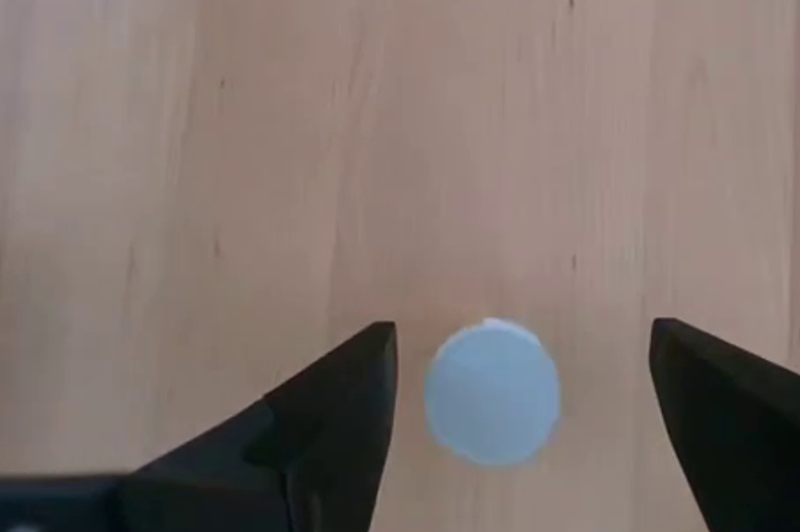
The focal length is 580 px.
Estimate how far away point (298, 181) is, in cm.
17.5
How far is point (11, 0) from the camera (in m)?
0.176
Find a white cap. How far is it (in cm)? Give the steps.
Pixel: (490, 378)
Edges: (463, 454), (526, 329)
Apparent span = √((526 - 463)² + (454 - 329)²) = 140 px
True span ≈ 2.7 cm
Depth = focal length · true span / apparent span = 580 · 2.7 / 140 = 11.2 cm
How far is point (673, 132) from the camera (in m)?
0.182
